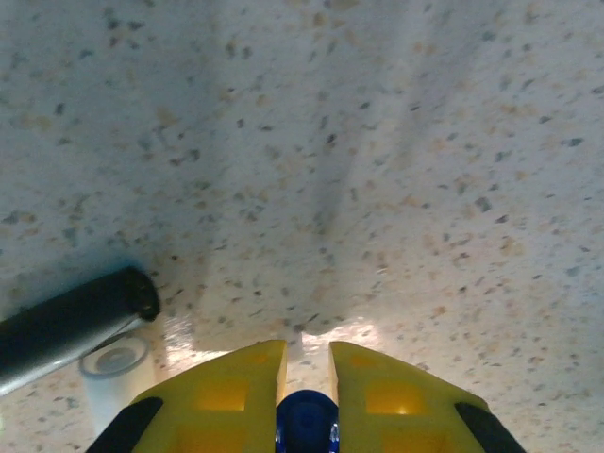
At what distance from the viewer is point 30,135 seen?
0.243 feet

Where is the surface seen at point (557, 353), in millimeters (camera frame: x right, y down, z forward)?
(83, 41, 118)

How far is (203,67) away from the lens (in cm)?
7.5

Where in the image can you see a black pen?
(66, 326)

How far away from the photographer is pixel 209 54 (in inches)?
2.92

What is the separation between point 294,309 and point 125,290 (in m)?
0.041

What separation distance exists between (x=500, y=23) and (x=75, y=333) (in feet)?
0.374

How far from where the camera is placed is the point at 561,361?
12.0cm

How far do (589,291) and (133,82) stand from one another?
0.449ft

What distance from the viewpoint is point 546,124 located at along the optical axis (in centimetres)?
9.1

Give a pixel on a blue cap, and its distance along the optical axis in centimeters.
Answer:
[307, 423], 7.8 centimeters

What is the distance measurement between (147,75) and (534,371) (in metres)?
0.140

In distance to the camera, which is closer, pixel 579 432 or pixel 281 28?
pixel 281 28

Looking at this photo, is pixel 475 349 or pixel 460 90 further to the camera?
pixel 475 349

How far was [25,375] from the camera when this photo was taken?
0.077 meters

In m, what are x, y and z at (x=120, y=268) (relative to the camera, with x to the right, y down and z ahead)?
(-0.043, 0.010, 0.086)

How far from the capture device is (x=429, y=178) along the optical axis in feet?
0.298

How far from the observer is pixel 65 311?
7.5 centimetres

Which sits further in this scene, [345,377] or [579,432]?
[579,432]
